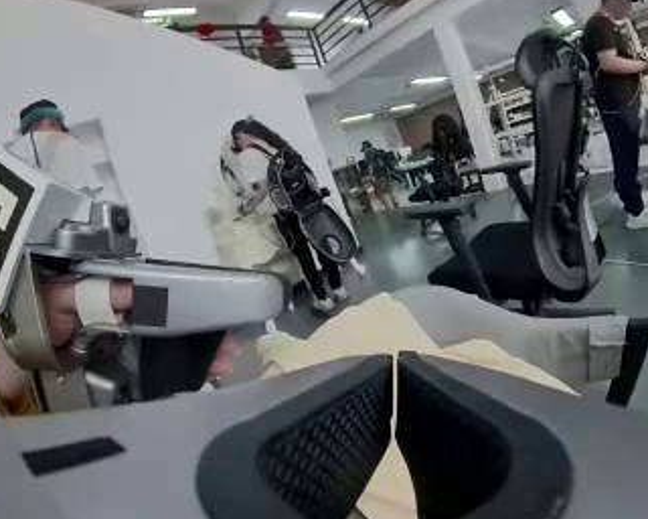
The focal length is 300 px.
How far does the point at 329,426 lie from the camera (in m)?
0.080

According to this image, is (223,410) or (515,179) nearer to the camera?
(223,410)

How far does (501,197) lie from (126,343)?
362.4 cm

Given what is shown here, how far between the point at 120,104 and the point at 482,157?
3.523 meters

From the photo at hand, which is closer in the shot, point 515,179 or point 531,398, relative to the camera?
point 531,398

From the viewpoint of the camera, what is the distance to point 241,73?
8.353 feet

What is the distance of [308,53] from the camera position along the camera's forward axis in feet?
14.902

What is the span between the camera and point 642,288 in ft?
3.088

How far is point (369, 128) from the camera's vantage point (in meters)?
5.189

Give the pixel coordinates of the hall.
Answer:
(622, 86)

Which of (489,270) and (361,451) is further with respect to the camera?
(489,270)

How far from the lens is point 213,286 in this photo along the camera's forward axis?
151 millimetres

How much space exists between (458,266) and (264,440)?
105.9cm

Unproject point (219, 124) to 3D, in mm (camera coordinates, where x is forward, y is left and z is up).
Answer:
(2438, 916, 1092)

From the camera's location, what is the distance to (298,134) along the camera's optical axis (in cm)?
299.5

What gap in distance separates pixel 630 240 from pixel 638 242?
0.246ft

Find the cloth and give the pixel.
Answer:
(353, 337)

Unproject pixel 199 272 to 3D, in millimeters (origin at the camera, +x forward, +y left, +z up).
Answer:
(151, 60, -7)

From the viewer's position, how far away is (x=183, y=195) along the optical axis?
88.65 inches
